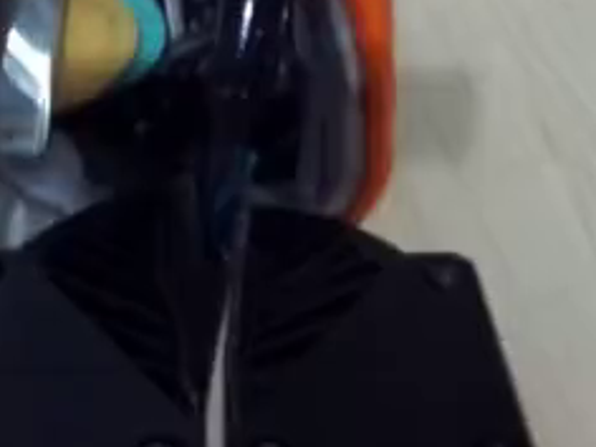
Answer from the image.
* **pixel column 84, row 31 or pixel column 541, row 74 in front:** Pixel column 84, row 31.
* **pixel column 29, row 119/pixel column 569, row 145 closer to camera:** Pixel column 29, row 119.
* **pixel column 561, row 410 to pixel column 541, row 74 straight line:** 11 centimeters.
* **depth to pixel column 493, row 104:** 30 centimeters.
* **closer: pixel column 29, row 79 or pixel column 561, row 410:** Pixel column 29, row 79.
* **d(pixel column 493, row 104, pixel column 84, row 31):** 14 centimeters.
